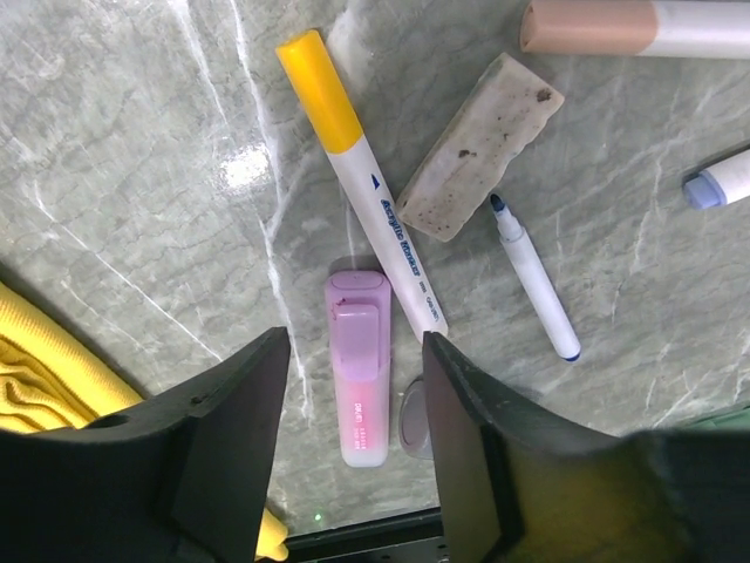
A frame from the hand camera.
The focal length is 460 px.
[request] my fingertips and the pink highlighter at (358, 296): how far apart in inches?
[reply] Roughly 0.7 inches.
[request] Question for the scene: gripper goes 0.64 inches ahead in its facing direction — is the beige eraser block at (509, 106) still beyond it? Write 1 for yes and 0 for no.
[reply] 1
[request] lateral offset of the beige eraser block from the gripper fingers in inches?
[reply] Right: 1.7 inches.
